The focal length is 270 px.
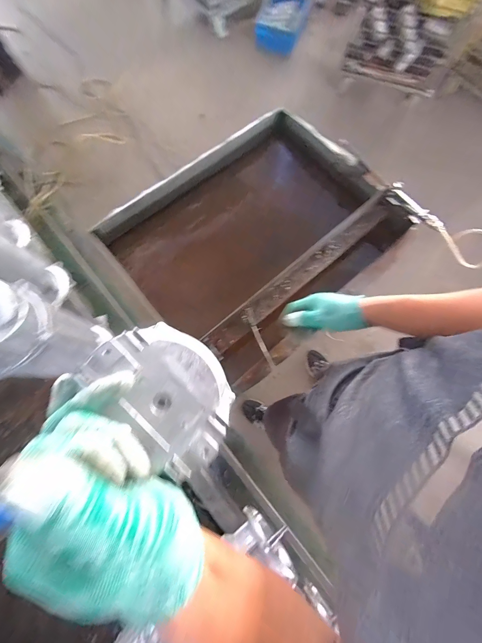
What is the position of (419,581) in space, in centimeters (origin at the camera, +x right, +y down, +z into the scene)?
(11.3, 16.5, 17.1)

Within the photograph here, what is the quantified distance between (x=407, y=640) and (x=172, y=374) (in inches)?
8.85

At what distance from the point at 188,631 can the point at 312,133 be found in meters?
1.05

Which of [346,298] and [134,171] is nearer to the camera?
[346,298]

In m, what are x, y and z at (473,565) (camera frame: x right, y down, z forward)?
(0.132, 0.138, 0.153)

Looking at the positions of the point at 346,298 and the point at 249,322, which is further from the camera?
the point at 249,322

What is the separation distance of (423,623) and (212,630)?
13.1cm

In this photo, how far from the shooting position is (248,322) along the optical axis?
65.0 cm

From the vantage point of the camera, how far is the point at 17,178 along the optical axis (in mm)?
1630

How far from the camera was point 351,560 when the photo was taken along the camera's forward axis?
0.732 ft

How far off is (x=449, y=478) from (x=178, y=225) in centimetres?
85.9

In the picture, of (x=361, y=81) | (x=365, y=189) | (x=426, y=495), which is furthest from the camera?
(x=361, y=81)

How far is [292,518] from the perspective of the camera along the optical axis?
4.057 ft

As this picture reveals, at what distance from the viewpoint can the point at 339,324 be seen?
0.47 meters

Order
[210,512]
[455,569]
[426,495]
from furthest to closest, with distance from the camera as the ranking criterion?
[210,512] → [426,495] → [455,569]

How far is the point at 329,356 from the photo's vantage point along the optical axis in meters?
1.43

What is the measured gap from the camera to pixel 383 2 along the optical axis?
1.54m

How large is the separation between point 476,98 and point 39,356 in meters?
2.72

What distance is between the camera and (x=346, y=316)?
0.46 meters

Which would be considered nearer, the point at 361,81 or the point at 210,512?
the point at 210,512

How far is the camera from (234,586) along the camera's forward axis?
0.20 meters

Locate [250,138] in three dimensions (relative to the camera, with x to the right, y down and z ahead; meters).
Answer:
(0.030, -0.570, 0.841)

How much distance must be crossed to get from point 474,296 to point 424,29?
214.2cm
